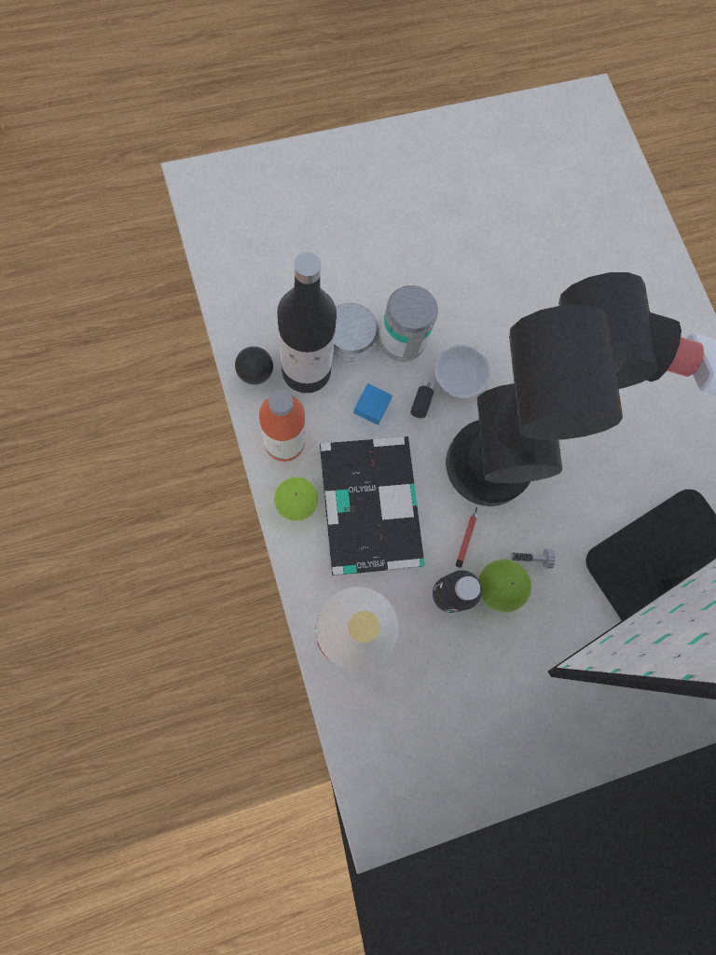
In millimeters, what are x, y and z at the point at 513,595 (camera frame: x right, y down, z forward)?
(211, 160, 917)

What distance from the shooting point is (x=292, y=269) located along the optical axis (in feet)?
3.546

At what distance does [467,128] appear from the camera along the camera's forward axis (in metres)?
1.171

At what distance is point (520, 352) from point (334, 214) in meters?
0.575

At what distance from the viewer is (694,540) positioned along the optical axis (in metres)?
1.015

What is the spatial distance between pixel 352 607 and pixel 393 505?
0.315m

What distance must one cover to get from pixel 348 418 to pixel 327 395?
4.7 centimetres

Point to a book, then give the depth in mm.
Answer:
(371,505), 985 mm

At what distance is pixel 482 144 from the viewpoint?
1.166 m

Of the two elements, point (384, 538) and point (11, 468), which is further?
point (11, 468)

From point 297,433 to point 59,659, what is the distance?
107.5 cm

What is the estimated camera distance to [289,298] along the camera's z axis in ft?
2.701

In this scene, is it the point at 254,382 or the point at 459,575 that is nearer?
the point at 459,575

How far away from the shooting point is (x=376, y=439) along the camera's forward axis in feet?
3.312

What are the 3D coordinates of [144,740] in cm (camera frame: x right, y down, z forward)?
(-50.0, 61.6, 158.6)

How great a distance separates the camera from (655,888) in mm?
615

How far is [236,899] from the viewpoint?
1.522 m

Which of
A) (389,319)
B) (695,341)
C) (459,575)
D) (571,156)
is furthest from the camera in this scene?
(571,156)
